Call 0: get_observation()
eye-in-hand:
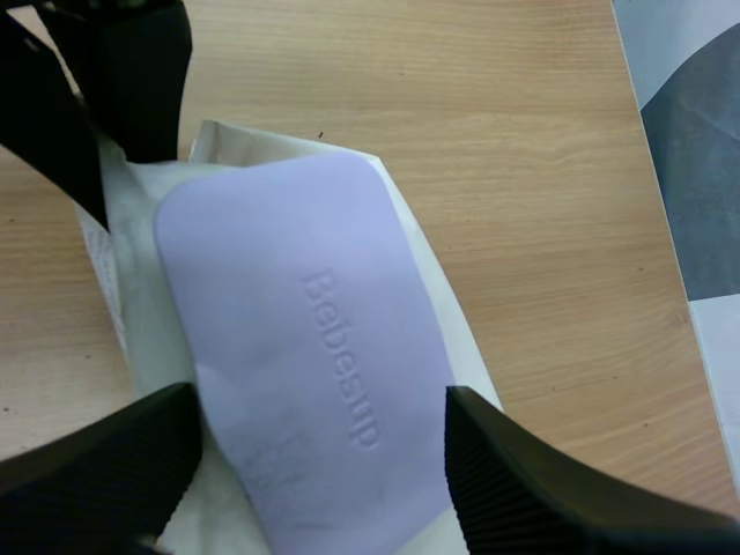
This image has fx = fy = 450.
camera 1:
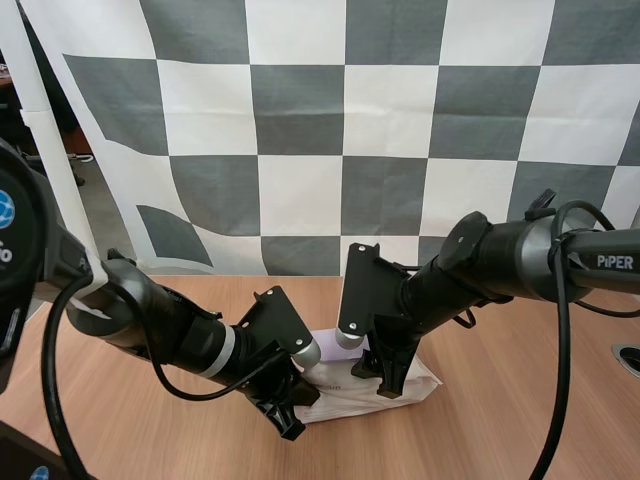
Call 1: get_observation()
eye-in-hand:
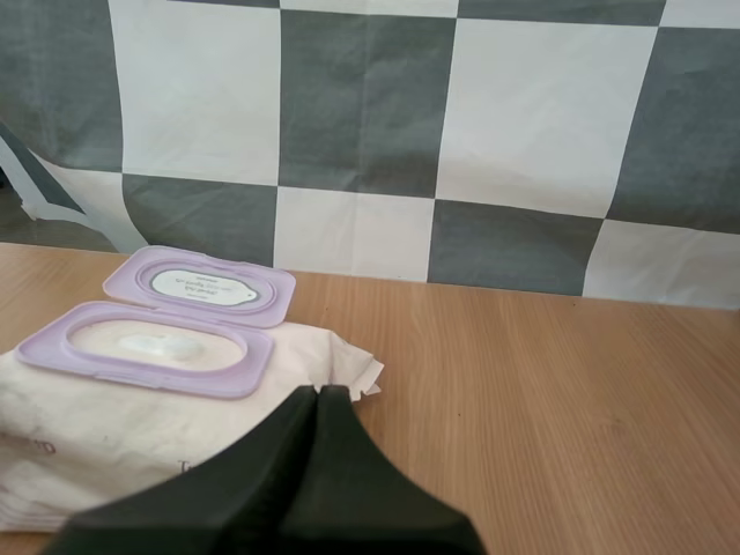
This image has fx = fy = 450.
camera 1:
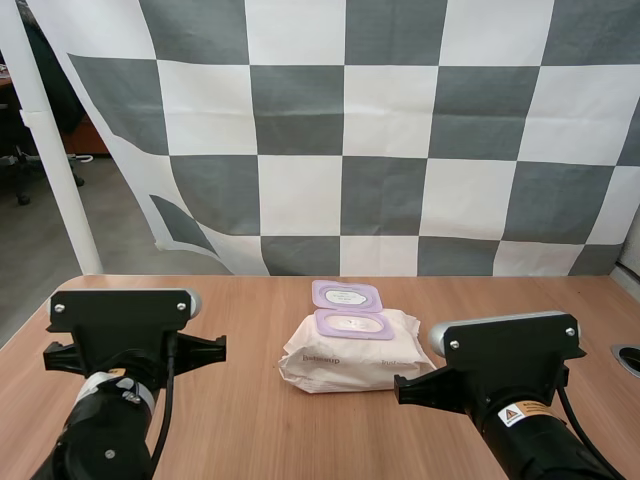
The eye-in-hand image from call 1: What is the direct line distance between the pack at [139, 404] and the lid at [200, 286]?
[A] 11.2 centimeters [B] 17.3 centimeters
A
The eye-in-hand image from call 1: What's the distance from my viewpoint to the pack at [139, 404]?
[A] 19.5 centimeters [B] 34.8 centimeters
A
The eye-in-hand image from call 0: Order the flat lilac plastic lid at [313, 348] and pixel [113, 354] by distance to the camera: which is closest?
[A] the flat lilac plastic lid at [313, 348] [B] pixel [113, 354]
A
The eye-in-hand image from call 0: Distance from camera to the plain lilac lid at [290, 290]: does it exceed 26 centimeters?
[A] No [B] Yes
A
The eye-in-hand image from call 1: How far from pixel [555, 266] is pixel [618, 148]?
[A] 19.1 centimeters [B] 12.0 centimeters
B
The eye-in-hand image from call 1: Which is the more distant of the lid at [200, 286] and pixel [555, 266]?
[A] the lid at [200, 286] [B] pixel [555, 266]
B
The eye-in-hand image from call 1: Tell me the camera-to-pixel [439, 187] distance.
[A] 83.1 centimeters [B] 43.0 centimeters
B
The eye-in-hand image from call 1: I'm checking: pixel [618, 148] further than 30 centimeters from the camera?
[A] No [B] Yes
B
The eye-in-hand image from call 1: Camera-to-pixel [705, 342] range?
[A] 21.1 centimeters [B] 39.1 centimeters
B
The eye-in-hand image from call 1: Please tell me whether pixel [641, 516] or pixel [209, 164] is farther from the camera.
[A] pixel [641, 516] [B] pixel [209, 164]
B
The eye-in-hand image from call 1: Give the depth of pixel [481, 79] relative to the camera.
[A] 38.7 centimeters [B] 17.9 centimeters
A
